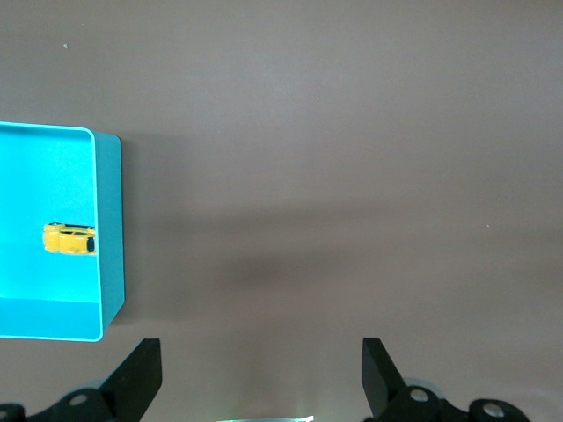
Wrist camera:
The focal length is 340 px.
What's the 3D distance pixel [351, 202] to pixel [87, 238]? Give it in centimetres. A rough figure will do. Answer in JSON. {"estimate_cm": 43}
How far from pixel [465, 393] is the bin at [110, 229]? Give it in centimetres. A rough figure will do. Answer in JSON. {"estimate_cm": 74}
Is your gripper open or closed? Your gripper is open, with its two fingers spread wide apart.
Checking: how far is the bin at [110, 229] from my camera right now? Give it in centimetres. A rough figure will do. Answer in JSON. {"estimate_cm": 52}
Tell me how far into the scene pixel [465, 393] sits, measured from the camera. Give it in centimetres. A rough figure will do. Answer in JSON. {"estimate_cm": 69}
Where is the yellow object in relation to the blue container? The yellow object is inside the blue container.
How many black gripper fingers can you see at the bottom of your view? Two
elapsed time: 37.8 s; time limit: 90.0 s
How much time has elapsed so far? 37.8 s have elapsed so far.
